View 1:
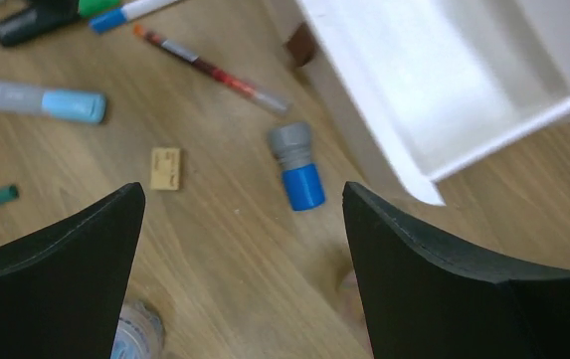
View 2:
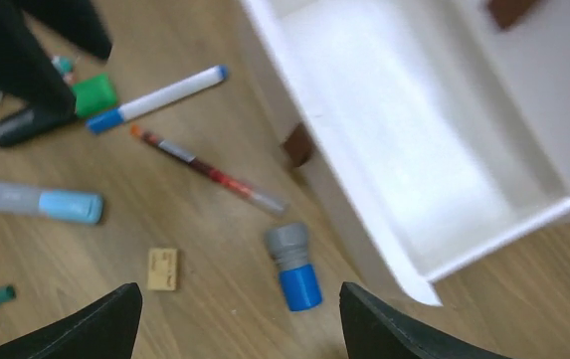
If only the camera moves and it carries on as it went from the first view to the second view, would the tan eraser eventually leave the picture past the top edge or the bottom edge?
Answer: the bottom edge
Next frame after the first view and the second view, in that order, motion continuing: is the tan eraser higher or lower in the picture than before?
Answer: lower
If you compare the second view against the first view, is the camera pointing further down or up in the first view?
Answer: down
